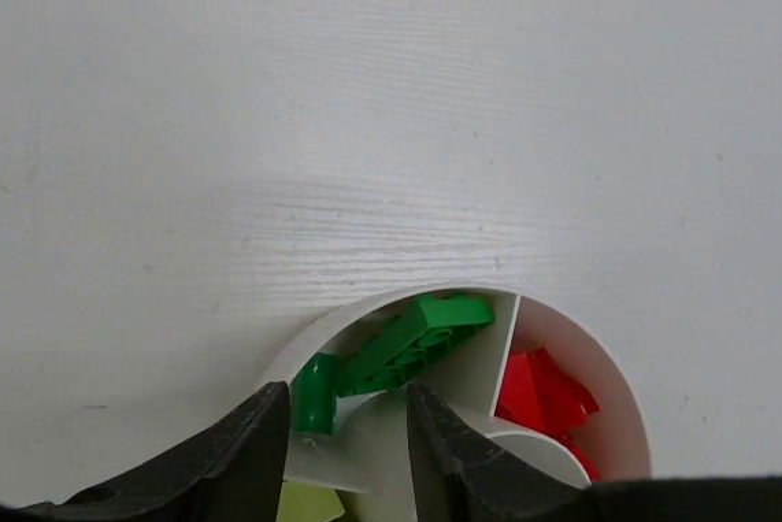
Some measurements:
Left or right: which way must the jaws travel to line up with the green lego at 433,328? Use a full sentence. To grasp the green lego at 433,328, the jaws have to slide right.
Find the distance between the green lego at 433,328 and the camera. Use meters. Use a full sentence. The green lego at 433,328 is at a depth of 0.167 m.
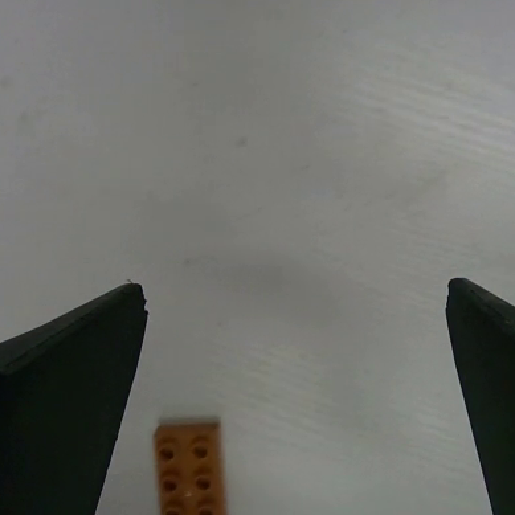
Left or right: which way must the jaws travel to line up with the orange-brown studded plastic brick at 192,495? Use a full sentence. To grasp the orange-brown studded plastic brick at 192,495, the jaws have to slide left.
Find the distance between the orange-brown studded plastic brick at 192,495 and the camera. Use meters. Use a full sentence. The orange-brown studded plastic brick at 192,495 is at a depth of 0.258 m.
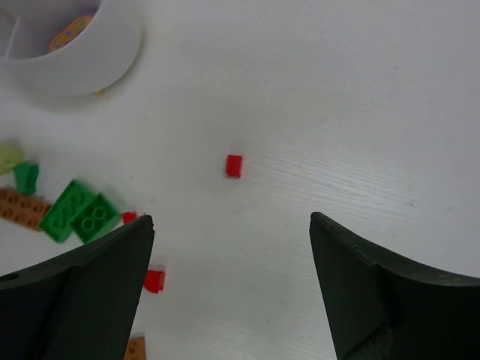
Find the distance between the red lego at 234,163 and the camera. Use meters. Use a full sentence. The red lego at 234,163 is at a depth of 0.303 m.
